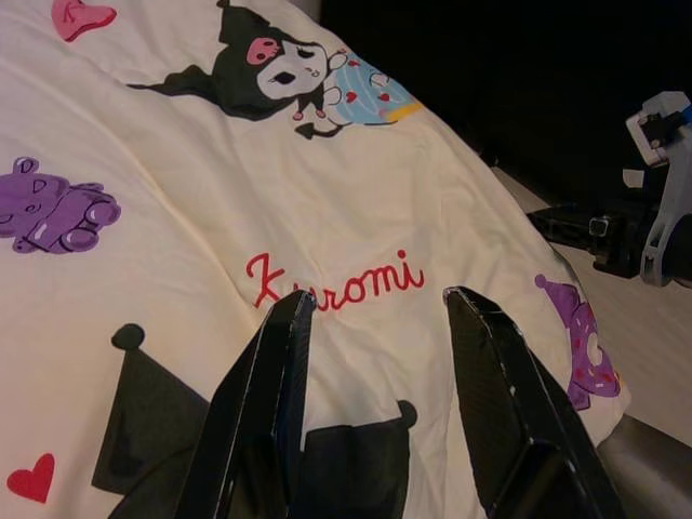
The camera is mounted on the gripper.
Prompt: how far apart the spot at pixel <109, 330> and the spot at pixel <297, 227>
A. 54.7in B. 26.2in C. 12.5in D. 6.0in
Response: D

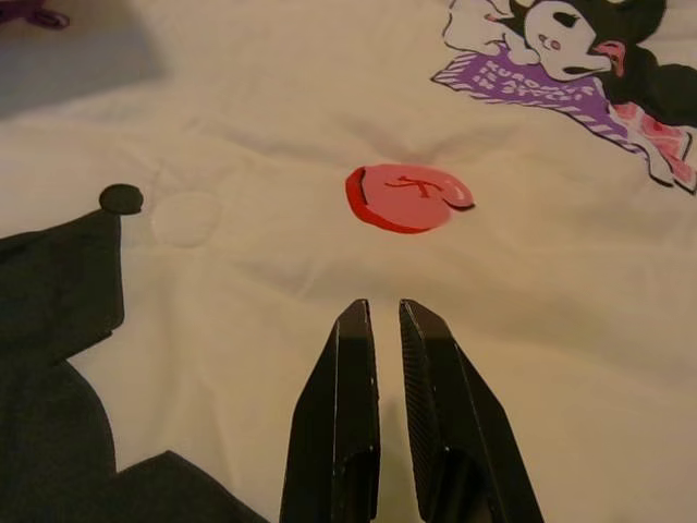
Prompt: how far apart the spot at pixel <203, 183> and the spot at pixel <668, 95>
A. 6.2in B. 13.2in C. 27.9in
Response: B

